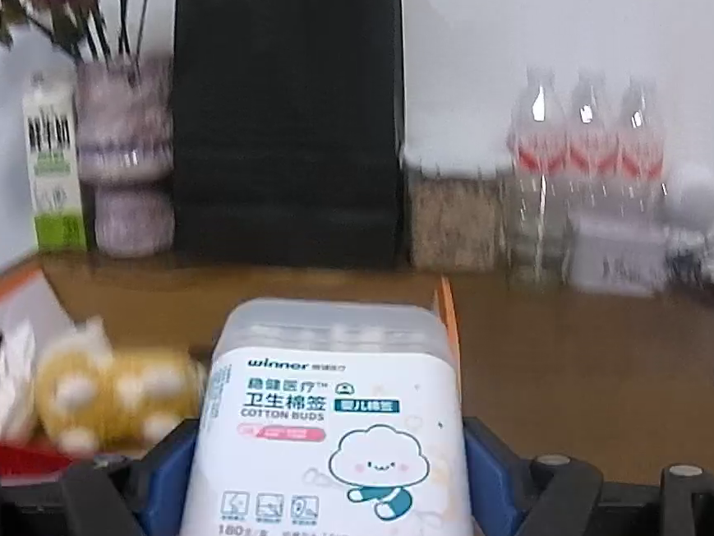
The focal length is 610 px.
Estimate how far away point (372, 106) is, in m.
0.604
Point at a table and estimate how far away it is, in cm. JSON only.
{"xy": [617, 350], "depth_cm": 47.3}
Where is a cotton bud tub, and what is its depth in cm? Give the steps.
Pixel: (330, 432)
Endpoints: (196, 453), (464, 457)
Size in the image = sqrt((464 - 196)^2 + (457 - 453)^2) = 268 px
True size ≈ 5.0 cm
Distance from the camera = focal length * true size / size in the image = 610 * 5.0 / 268 = 11.4 cm
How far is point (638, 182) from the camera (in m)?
0.632
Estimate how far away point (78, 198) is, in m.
0.737
